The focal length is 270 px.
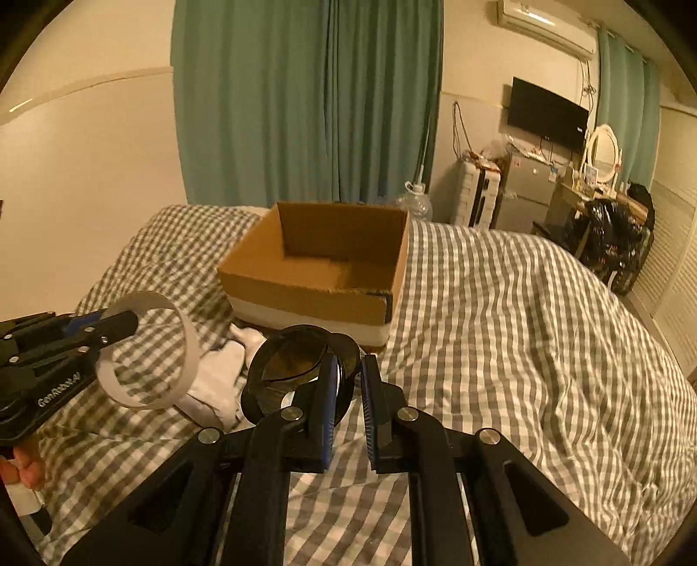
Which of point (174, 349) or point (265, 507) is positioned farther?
point (174, 349)

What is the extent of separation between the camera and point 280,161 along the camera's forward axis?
1376 mm

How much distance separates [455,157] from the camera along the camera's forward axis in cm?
166.9

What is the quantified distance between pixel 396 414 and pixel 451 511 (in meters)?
0.04

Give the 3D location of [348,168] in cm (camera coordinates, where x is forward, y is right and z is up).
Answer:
(199.0, 0.3, 99.7)

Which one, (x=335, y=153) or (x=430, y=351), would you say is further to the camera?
(x=335, y=153)

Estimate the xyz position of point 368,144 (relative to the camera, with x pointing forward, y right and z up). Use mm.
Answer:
(1837, 157, 1141)

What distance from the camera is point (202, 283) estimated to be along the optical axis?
373mm

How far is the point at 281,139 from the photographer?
4.263 ft

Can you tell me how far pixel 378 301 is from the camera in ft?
0.78

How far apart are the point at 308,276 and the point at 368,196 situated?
1.85 meters

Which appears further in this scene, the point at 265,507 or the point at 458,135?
the point at 458,135

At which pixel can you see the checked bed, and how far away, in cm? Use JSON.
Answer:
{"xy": [501, 348], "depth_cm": 25.2}

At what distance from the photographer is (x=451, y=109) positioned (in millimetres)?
1479

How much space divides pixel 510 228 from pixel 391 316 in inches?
65.97

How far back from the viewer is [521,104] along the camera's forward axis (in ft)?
3.96

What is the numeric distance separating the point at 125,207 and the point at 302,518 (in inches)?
30.90

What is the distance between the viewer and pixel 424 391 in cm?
22.7
